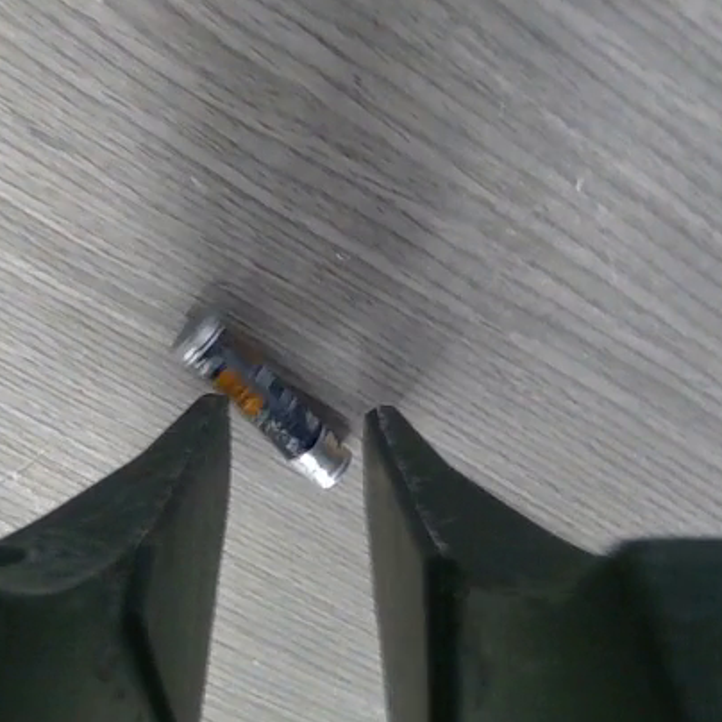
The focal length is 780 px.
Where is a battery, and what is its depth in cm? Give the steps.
Pixel: (224, 358)
Opposite edges: (186, 323), (342, 476)
Apparent size = √((342 − 186)² + (476 − 323)²) = 219 px
Real size ≈ 4.3 cm
Depth = focal length × real size ÷ apparent size = 780 × 4.3 ÷ 219 = 15.3 cm
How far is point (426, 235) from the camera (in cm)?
13.7
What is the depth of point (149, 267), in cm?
14.3
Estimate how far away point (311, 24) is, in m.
0.122
